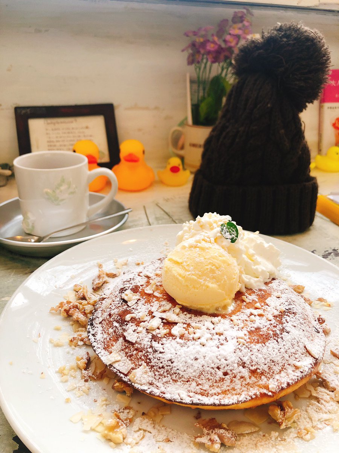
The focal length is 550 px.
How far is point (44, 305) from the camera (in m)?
0.542
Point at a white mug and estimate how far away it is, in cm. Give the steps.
Position in the image: (57, 190)
Opposite edges: (17, 190), (117, 190)
Size in pixels = 117 - 17 = 100 px
True size ~ 11.9 cm
Distance from the camera = focal length * true size / size in pixels = 550 * 11.9 / 100 = 65.5 cm
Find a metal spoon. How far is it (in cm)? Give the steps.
Position in the image: (47, 236)
Opposite edges: (4, 238), (131, 210)
Size in pixels = sqrt((131 - 4)**2 + (238 - 210)**2) = 130 px
True size ~ 15.5 cm
Distance from the camera = focal length * true size / size in pixels = 550 * 15.5 / 130 = 65.6 cm
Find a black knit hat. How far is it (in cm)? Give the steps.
Position in the image: (264, 136)
Opposite edges: (245, 228), (292, 23)
Size in pixels = sqrt((292 - 245)**2 + (228 - 23)**2) = 210 px
True size ~ 25.8 cm
Distance from the camera = focal length * true size / size in pixels = 550 * 25.8 / 210 = 67.6 cm
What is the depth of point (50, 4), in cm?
80.7
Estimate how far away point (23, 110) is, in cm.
85.0
